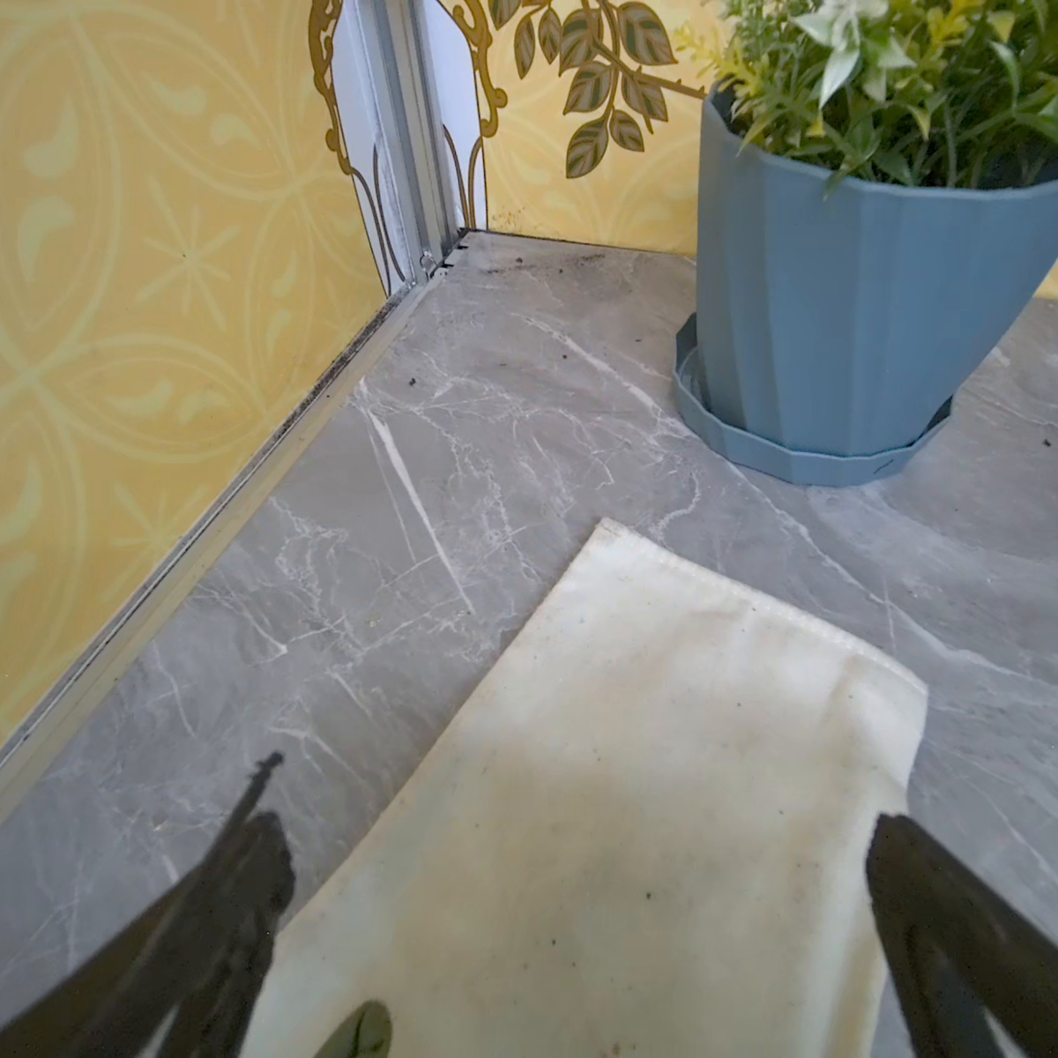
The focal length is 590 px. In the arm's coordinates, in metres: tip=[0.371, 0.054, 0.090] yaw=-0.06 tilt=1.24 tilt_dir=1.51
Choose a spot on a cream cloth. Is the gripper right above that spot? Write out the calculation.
Cream cloth: pixel (636, 714)
Going straight down, the gripper lands at: (575, 950)
Gap right in the image ~ 0.020 m
Gap up in the image ~ 0.060 m
Image right, in the arm's axes = (cos(yaw), sin(yaw)) = (cos(-0.06), sin(-0.06)) = (0.998, -0.060)
Image up, in the arm's axes = (-sin(yaw), cos(yaw)) = (0.060, 0.998)
Move = gap right * image right + gap up * image up = 0.020 * (0.998, -0.060) + 0.060 * (0.060, 0.998) = (0.024, 0.059) m
Goal = tip + move = (0.371, 0.054) + (0.024, 0.059) = (0.395, 0.113) m
Length of the move = sqrt(0.024**2 + 0.059**2) = 0.064 m
Lined up (within 0.02 m)? 0.064 >= 0.02, so no
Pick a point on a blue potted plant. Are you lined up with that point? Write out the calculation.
Blue potted plant: pixel (846, 302)
Going straight down, the gripper lands at: (575, 950)
Gap right in the image ~ 0.091 m
Gap up in the image ~ 0.152 m
Image right, in the arm's axes = (cos(yaw), sin(yaw)) = (cos(-0.06), sin(-0.06)) = (0.998, -0.060)
Image up, in the arm's axes = (-sin(yaw), cos(yaw)) = (0.060, 0.998)
Move = gap right * image right + gap up * image up = 0.091 * (0.998, -0.060) + 0.152 * (0.060, 0.998) = (0.100, 0.146) m
Goal = tip + move = (0.371, 0.054) + (0.100, 0.146) = (0.471, 0.200) m
Length of the move = sqrt(0.100**2 + 0.146**2) = 0.177 m
Lined up (within 0.02 m)? 0.177 >= 0.02, so no
